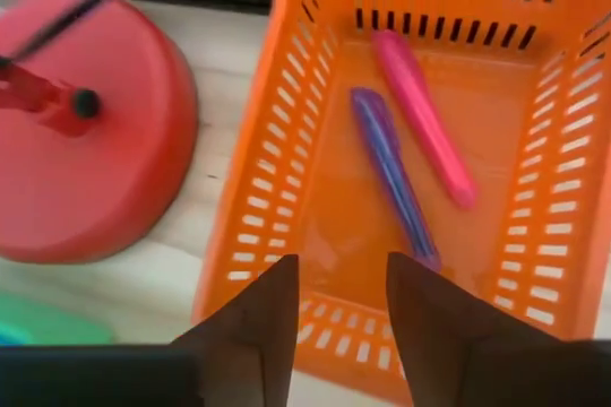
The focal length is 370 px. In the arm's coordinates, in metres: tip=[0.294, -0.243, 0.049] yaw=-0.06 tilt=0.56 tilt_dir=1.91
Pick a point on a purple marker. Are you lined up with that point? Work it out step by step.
Purple marker: at (390, 170)
Where the gripper would land: (363, 265)
Gap right in the picture: about 0.014 m
Gap up in the picture: about 0.041 m
Picture right, in the arm's axes = (cos(yaw), sin(yaw)) = (cos(-0.06), sin(-0.06)) = (0.998, -0.060)
Picture up, in the arm's axes = (-sin(yaw), cos(yaw)) = (0.060, 0.998)
Move = gap right * picture right + gap up * picture up = 0.014 * (0.998, -0.060) + 0.041 * (0.060, 0.998) = (0.016, 0.040) m
Target = tip + move = (0.294, -0.243) + (0.016, 0.040) = (0.310, -0.203) m
Length of the move = sqrt(0.016^2 + 0.040^2) = 0.043 m
Lined up (within 0.02 m)? 0.043 >= 0.02, so no
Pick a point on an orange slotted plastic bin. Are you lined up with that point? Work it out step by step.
Orange slotted plastic bin: at (584, 170)
Where the gripper would land: (363, 265)
Gap right in the picture: about 0.071 m
Gap up in the picture: about 0.029 m
Picture right, in the arm's axes = (cos(yaw), sin(yaw)) = (cos(-0.06), sin(-0.06)) = (0.998, -0.060)
Picture up, in the arm's axes = (-sin(yaw), cos(yaw)) = (0.060, 0.998)
Move = gap right * picture right + gap up * picture up = 0.071 * (0.998, -0.060) + 0.029 * (0.060, 0.998) = (0.073, 0.025) m
Target = tip + move = (0.294, -0.243) + (0.073, 0.025) = (0.367, -0.218) m
Length of the move = sqrt(0.073^2 + 0.025^2) = 0.077 m
Lined up (within 0.02 m)? 0.077 >= 0.02, so no
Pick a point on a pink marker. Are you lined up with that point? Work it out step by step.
Pink marker: at (423, 113)
Where the gripper would land: (363, 265)
Gap right in the picture: about 0.028 m
Gap up in the picture: about 0.067 m
Picture right, in the arm's axes = (cos(yaw), sin(yaw)) = (cos(-0.06), sin(-0.06)) = (0.998, -0.060)
Picture up, in the arm's axes = (-sin(yaw), cos(yaw)) = (0.060, 0.998)
Move = gap right * picture right + gap up * picture up = 0.028 * (0.998, -0.060) + 0.067 * (0.060, 0.998) = (0.032, 0.065) m
Target = tip + move = (0.294, -0.243) + (0.032, 0.065) = (0.326, -0.178) m
Length of the move = sqrt(0.032^2 + 0.065^2) = 0.072 m
Lined up (within 0.02 m)? 0.072 >= 0.02, so no
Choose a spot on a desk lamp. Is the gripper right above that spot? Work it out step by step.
Desk lamp: at (63, 170)
Where the gripper would land: (363, 265)
Gap right in the picture: about -0.143 m
Gap up in the picture: about 0.046 m
Picture right, in the arm's axes = (cos(yaw), sin(yaw)) = (cos(-0.06), sin(-0.06)) = (0.998, -0.060)
Picture up, in the arm's axes = (-sin(yaw), cos(yaw)) = (0.060, 0.998)
Move = gap right * picture right + gap up * picture up = -0.143 * (0.998, -0.060) + 0.046 * (0.060, 0.998) = (-0.140, 0.054) m
Target = tip + move = (0.294, -0.243) + (-0.140, 0.054) = (0.154, -0.189) m
Length of the move = sqrt((-0.140)^2 + 0.054^2) = 0.150 m
Lined up (within 0.02 m)? 0.150 >= 0.02, so no
